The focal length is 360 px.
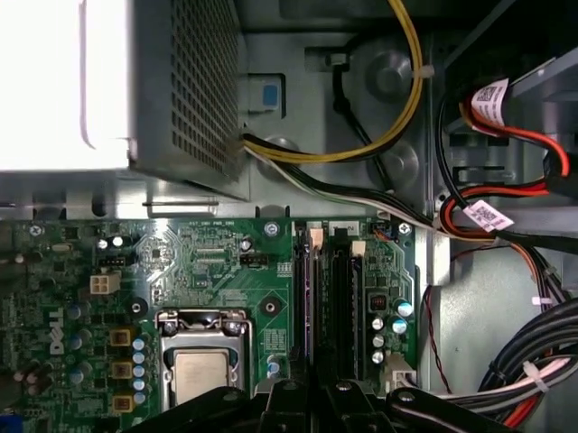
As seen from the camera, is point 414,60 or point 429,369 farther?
point 429,369

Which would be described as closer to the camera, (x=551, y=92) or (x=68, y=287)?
(x=551, y=92)

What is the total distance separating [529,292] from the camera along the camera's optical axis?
0.699ft

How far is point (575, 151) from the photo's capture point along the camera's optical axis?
0.199 m

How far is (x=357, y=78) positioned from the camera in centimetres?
20.7

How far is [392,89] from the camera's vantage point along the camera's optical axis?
20.6cm

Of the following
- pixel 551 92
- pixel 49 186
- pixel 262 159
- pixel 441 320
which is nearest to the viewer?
pixel 49 186

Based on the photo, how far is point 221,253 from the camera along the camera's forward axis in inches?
7.85

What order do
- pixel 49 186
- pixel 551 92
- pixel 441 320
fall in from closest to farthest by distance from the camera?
pixel 49 186 < pixel 551 92 < pixel 441 320

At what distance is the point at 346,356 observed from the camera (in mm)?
184

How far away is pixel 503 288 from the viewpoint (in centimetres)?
21.2

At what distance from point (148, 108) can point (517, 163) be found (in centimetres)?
20.7

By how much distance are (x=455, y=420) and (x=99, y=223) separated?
0.630 feet

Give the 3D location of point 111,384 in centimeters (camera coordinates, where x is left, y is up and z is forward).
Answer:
(9.9, -9.2, 20.0)

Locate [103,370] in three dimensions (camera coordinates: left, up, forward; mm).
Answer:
(104, -84, 201)

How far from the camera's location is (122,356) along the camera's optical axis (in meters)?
0.198

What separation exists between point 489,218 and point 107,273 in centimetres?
18.4

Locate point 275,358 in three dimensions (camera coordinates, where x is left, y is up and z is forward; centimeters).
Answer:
(0.7, -7.6, 19.7)

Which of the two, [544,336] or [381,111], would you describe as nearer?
[544,336]

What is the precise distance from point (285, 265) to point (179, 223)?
64mm

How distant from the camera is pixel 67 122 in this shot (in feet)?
0.186

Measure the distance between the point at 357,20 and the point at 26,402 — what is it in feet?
0.930

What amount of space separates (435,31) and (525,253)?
12.9 cm
